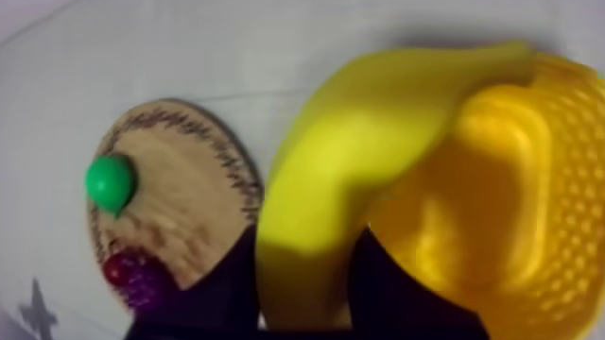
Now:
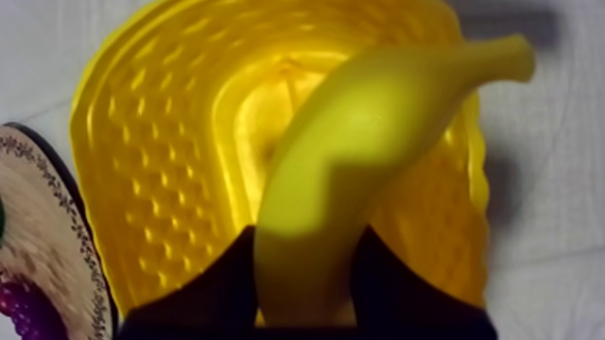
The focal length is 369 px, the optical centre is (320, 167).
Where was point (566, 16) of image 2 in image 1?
out of view
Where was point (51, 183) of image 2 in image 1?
[227, 165]
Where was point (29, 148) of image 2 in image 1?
[205, 128]
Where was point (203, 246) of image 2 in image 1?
[405, 238]
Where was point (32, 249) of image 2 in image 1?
[168, 224]
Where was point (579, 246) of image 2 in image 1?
out of view
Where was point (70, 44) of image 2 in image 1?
[272, 43]
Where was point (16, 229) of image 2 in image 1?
[151, 203]
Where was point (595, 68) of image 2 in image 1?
out of view
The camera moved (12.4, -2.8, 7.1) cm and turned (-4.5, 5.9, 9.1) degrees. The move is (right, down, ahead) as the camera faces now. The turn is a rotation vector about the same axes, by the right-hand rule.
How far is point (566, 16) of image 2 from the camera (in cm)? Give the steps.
Match in image 1: out of view, so can't triangulate
Estimated depth ≈ 18.6 cm
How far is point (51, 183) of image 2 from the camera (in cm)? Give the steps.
Match in image 1: (227, 165)
Lens distortion: too large to triangulate
Estimated depth ≈ 28.1 cm
